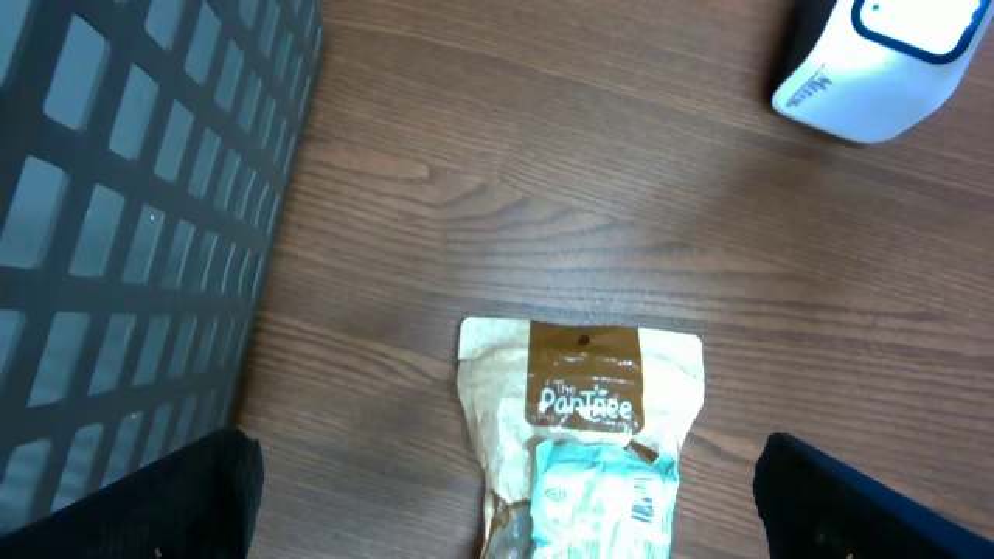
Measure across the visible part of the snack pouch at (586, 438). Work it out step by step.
Actual size: about 12.9 cm
Edges: (471, 438), (684, 438)
Apparent size = 684 - 471 = 213 px
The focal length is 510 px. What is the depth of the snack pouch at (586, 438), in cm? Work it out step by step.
Distance = focal length * actual size / apparent size = 510 * 12.9 / 213 = 30.9 cm
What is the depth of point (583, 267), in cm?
34.2
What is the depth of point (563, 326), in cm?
32.3
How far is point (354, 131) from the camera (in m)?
0.344
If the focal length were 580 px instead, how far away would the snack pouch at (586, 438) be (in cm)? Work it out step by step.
Distance = focal length * actual size / apparent size = 580 * 12.9 / 213 = 35.1 cm
